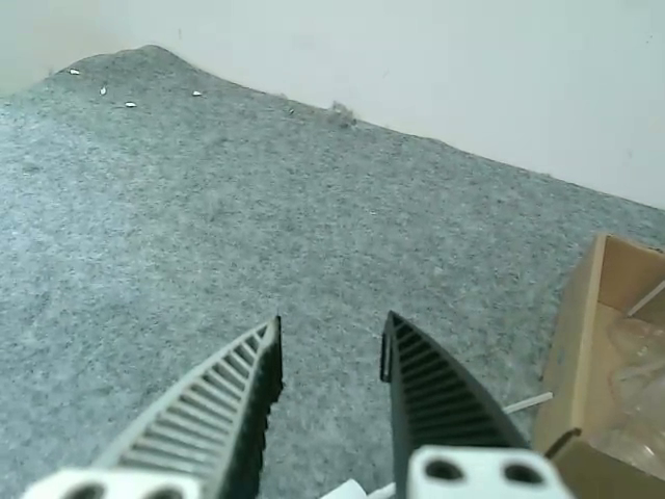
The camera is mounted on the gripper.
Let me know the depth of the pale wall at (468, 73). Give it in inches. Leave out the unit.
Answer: 17.4
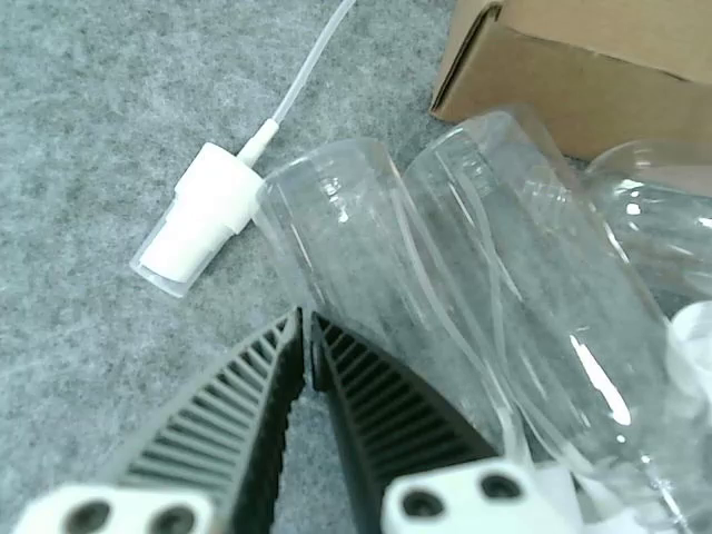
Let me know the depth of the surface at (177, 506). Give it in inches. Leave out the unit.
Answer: 2.7
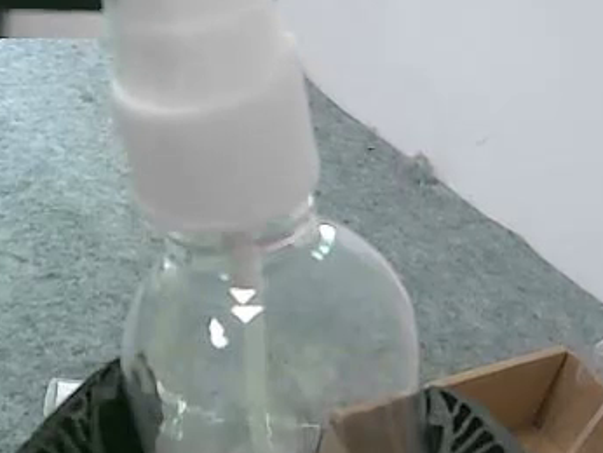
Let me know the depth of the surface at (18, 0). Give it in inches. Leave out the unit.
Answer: 4.8
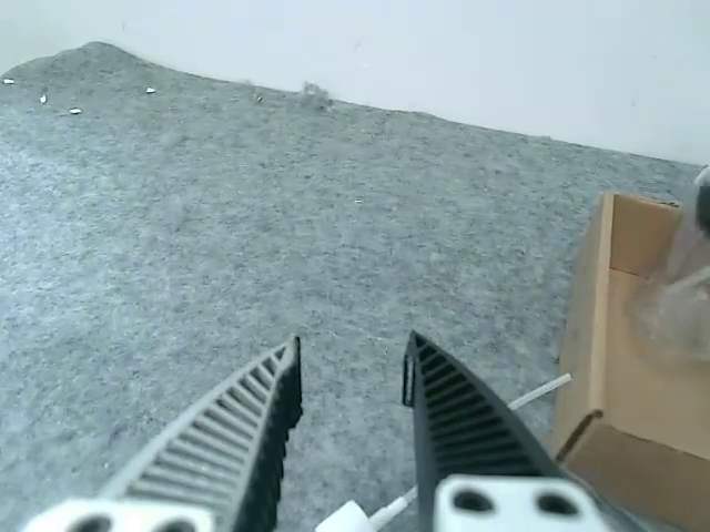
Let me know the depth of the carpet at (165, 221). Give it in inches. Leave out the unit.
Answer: 11.4
